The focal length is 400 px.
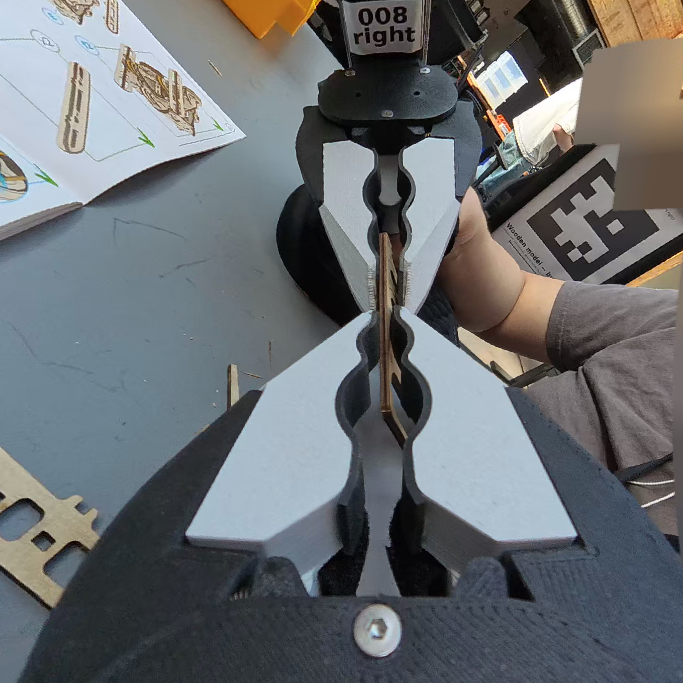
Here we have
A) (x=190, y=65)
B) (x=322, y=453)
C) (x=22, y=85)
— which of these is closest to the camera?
(x=322, y=453)

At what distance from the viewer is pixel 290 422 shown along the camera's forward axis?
88 mm

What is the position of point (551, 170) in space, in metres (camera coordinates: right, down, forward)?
(0.360, -0.289, 0.653)

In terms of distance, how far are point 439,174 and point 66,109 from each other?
0.157 metres

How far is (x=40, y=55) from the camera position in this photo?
0.186 meters

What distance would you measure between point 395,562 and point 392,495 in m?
0.034

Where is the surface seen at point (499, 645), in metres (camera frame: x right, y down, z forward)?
(0.019, 0.037, 0.046)

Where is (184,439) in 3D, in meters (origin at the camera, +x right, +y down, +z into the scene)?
(-0.055, 0.036, 0.154)

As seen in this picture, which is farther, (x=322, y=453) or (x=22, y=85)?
(x=22, y=85)

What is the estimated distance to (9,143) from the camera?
0.164 metres

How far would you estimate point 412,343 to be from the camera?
11.1cm

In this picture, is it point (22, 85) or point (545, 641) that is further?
point (22, 85)

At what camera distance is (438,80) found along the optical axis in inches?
8.36

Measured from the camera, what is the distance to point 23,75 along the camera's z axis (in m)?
0.176

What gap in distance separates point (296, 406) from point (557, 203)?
74.2cm

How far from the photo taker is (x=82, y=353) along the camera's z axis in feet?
0.478

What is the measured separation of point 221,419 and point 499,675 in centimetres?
6.8

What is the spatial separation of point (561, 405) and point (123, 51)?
1.301ft

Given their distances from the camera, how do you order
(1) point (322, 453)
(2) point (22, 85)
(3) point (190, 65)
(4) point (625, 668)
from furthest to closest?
1. (3) point (190, 65)
2. (2) point (22, 85)
3. (1) point (322, 453)
4. (4) point (625, 668)

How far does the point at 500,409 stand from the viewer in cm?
8.5

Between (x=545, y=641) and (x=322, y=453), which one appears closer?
(x=545, y=641)

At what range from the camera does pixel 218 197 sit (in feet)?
0.780

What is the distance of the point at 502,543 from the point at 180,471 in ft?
0.193
